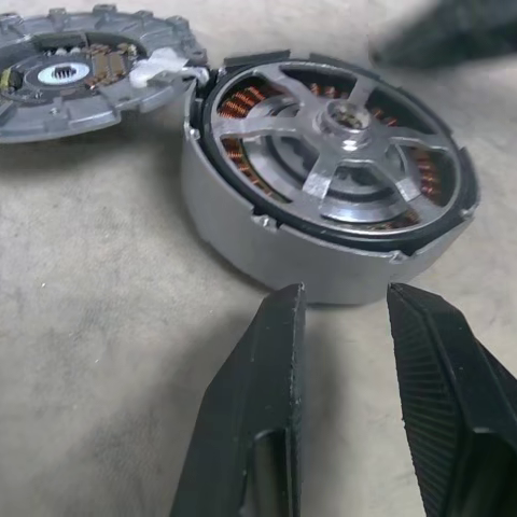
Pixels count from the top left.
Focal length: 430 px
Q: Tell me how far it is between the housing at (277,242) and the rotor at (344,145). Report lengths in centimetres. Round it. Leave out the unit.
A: 4
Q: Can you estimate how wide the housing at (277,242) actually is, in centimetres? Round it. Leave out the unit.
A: 8
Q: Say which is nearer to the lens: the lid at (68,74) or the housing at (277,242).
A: housing
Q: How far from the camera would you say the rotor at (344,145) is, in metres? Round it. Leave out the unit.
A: 0.12
